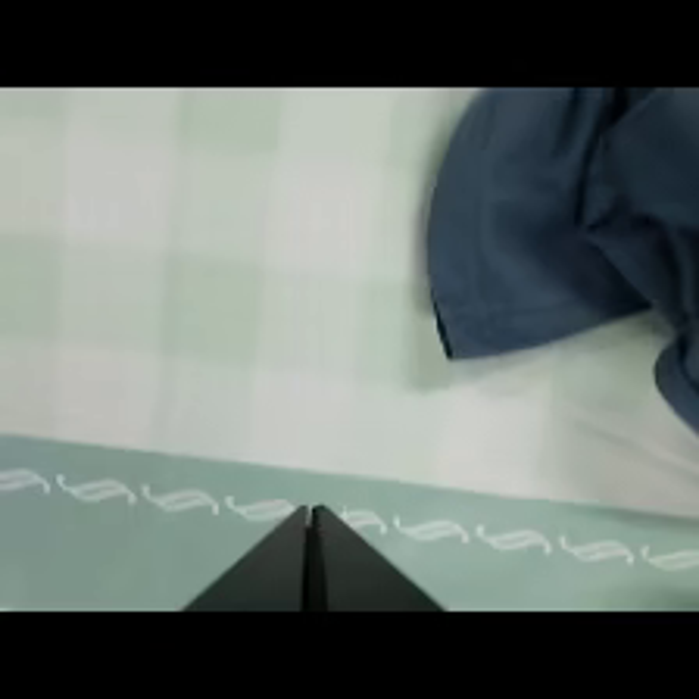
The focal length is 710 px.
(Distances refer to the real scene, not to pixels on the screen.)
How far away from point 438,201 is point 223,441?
13.2 centimetres

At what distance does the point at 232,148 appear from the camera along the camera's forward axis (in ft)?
0.93

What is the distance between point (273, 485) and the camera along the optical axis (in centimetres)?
30.5

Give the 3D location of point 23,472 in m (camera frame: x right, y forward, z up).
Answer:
(-0.120, 0.307, -0.036)

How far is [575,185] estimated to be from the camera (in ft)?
0.92

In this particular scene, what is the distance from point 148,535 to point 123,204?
0.14m

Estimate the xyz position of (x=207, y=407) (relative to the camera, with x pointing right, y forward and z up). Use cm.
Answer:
(-4.0, 30.1, -0.8)

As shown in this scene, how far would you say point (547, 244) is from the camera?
0.28m

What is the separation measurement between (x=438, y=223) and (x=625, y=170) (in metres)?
0.07

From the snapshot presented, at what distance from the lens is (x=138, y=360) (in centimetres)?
29.8

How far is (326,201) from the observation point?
287 mm

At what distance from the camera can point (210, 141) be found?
0.927 feet

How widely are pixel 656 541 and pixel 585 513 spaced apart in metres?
0.03

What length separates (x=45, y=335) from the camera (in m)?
0.30

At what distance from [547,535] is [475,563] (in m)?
0.03

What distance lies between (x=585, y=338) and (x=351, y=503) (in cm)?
12.0

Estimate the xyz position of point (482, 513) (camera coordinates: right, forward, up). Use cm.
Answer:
(7.6, 30.6, -5.4)

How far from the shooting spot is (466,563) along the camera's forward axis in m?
0.31
